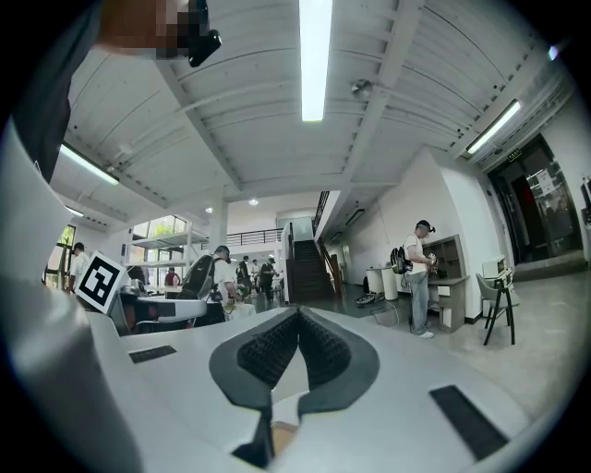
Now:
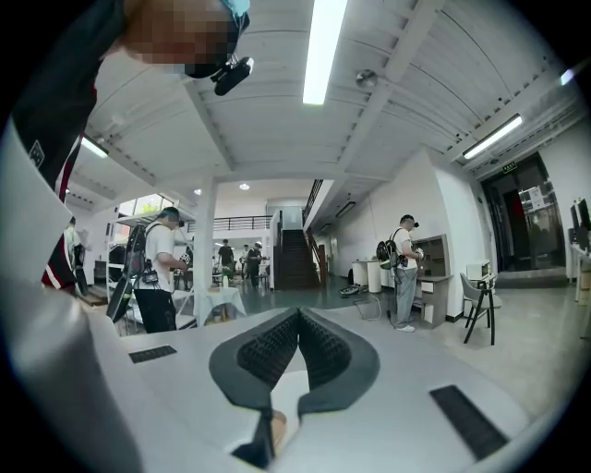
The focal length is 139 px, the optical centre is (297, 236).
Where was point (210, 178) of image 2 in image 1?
[220, 198]
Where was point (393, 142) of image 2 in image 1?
[396, 146]
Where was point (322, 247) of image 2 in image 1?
[335, 256]
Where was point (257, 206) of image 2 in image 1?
[267, 220]
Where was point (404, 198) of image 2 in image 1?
[412, 200]
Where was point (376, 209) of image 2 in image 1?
[385, 214]
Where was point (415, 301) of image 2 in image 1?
[431, 305]
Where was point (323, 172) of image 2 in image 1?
[329, 183]
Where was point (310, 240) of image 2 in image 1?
[322, 250]
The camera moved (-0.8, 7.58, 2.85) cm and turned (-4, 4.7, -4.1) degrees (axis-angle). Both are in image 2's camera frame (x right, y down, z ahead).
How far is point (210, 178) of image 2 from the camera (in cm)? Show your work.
In image 1: (220, 198)
Lens distortion: too large to triangulate
Depth by eye ≈ 240.9 cm
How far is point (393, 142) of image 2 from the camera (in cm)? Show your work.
In image 1: (396, 146)
Lens distortion: too large to triangulate
Depth by eye ≈ 197.7 cm
